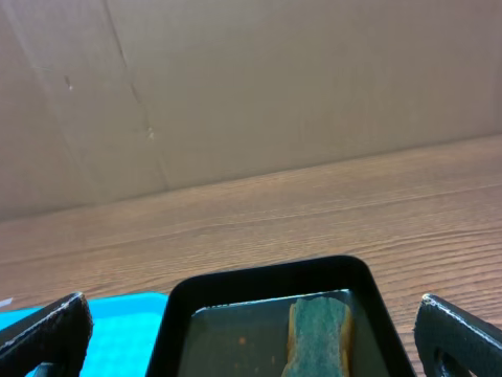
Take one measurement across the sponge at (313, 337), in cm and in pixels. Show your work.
Physical size ≈ 4.9 cm
Endpoints: (289, 335), (350, 340)
Size in pixels = √((350 - 289)² + (340 - 335)²) = 61 px
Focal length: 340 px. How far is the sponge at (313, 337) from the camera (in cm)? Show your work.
Distance = focal length · physical size / size in pixels = 340 · 4.9 / 61 = 27.3 cm
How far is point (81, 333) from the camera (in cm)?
9.0
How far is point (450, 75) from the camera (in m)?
0.57
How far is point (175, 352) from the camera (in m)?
0.30
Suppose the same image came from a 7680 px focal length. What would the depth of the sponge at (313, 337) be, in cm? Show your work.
Distance = focal length · physical size / size in pixels = 7680 · 4.9 / 61 = 616.9 cm
